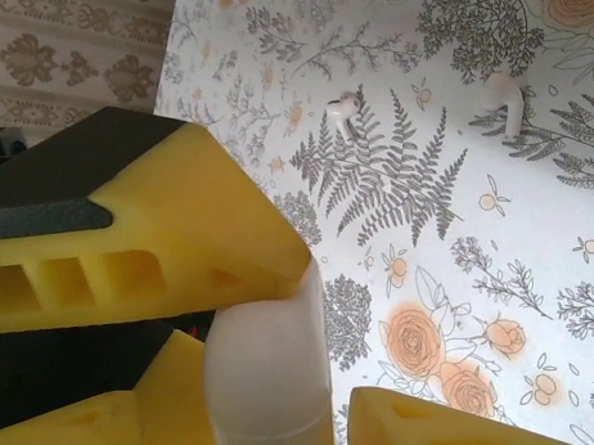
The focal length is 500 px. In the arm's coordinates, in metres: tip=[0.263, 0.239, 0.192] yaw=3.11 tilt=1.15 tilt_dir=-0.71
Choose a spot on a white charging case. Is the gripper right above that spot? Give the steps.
White charging case: at (268, 401)
Going straight down, the gripper lands at: (245, 412)
Gap right in the picture ≈ 0.012 m
Gap up in the picture ≈ 0.004 m
Picture right, in the arm's axes = (cos(yaw), sin(yaw)) = (cos(3.11), sin(3.11)) = (-1.000, 0.032)
Picture up, in the arm's axes = (-sin(yaw), cos(yaw)) = (-0.032, -1.000)
Move = gap right × picture right + gap up × picture up = 0.012 × (-1.000, 0.032) + 0.004 × (-0.032, -1.000) = (-0.012, -0.004) m
Target = tip + move = (0.263, 0.239) + (-0.012, -0.004) = (0.251, 0.235) m
Distance to move = √((-0.012)² + (-0.004)²) = 0.013 m
Lined up (within 0.02 m)? 0.013 < 0.02, so yes
